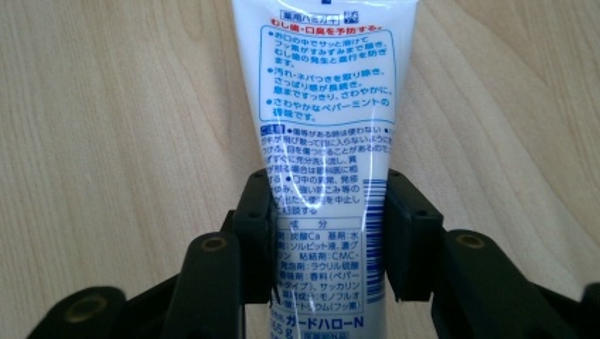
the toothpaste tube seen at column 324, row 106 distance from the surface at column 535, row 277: 11.0 centimeters
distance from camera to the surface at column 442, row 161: 12.3 centimeters
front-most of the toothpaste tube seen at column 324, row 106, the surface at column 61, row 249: The toothpaste tube seen at column 324, row 106
